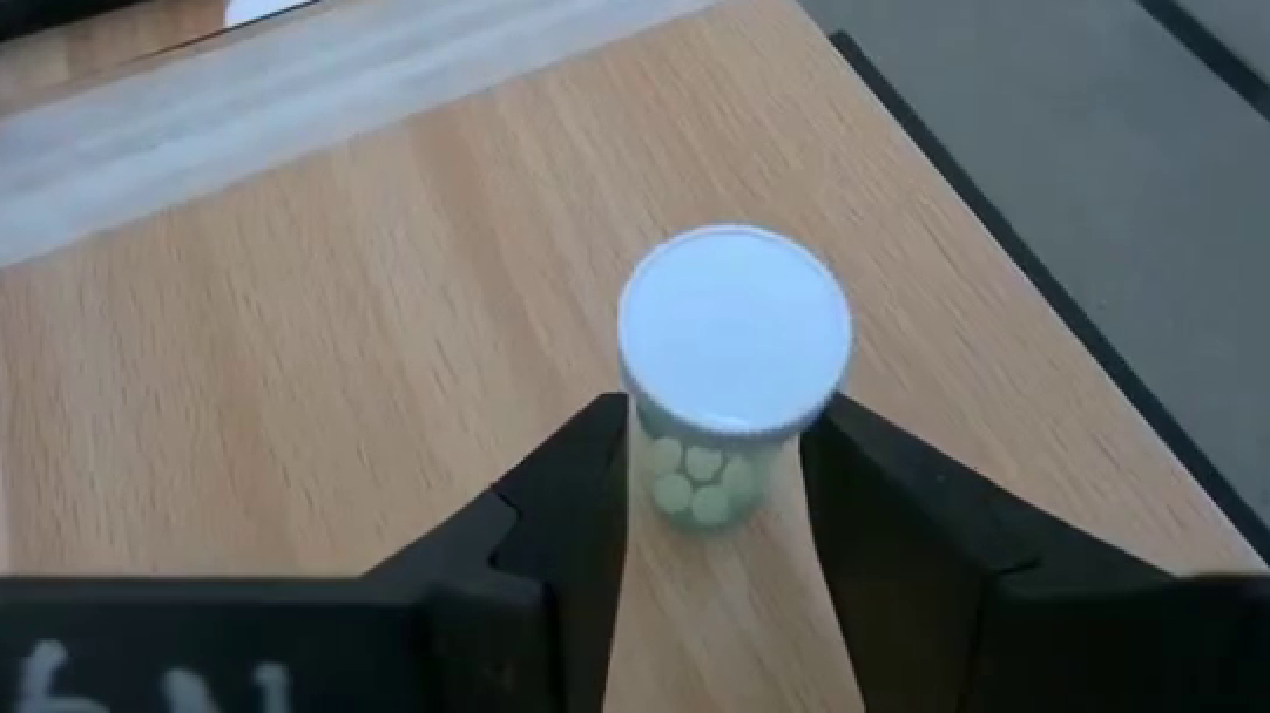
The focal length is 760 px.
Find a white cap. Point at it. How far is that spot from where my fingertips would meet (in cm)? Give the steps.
Where the fingertips would meet: at (720, 424), depth ~ 10.9 cm
White cap: at (733, 299), depth ~ 8.7 cm
Ahead = object depth - fingertip depth = 8.7 - 10.9 = -2.2 cm
Right of the fingertips ~ -0.1 cm
Down from the fingertips ~ -1.8 cm
Distance = sqrt(ahead**2 + right**2 + down**2) = sqrt((-2.2)**2 + (-0.1)**2 + (-1.8)**2) = 2.8 cm
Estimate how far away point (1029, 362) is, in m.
0.148
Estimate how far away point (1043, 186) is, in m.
1.280
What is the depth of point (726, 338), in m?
0.085
